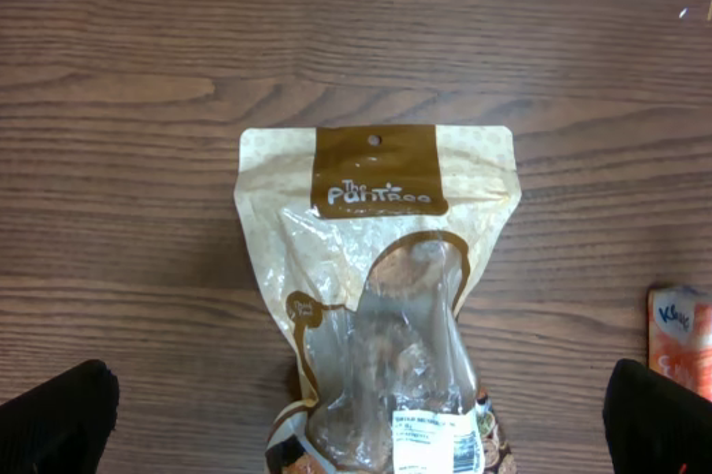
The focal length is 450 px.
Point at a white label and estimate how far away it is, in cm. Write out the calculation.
Location: (436, 439)
Edges: (394, 441), (480, 441)
Size in pixels = 480 - 394 = 86 px
Physical size ≈ 4.5 cm
Depth = focal length × physical size / size in pixels = 450 × 4.5 / 86 = 23.5 cm
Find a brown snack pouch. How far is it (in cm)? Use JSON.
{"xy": [375, 205], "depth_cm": 22.7}
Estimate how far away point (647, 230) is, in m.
0.26
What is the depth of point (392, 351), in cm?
23.2
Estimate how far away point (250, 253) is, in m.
0.24
